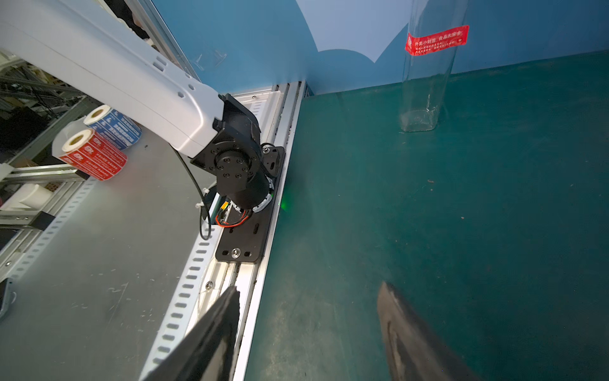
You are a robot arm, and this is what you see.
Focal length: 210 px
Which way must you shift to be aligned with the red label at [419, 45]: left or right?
right
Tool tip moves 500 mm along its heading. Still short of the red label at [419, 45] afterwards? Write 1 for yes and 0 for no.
0
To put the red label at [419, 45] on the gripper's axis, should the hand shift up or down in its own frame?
up
